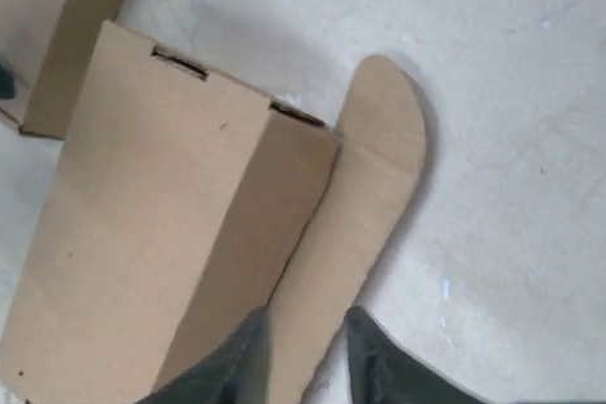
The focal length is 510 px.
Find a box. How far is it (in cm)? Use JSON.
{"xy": [192, 178], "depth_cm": 19.7}
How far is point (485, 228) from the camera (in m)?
0.20
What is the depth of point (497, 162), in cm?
20.1
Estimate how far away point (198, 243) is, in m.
0.20
